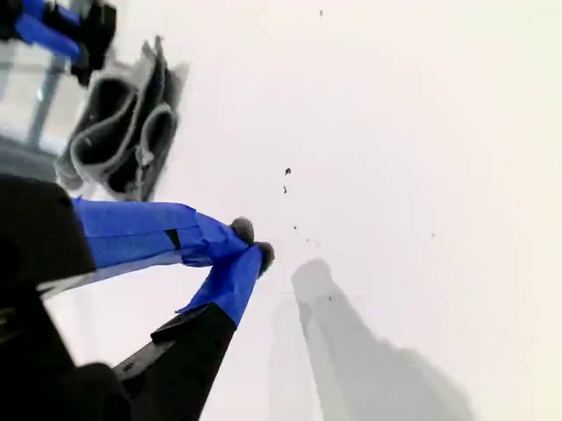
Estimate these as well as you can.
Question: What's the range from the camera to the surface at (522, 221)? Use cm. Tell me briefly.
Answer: It's about 11 cm away.

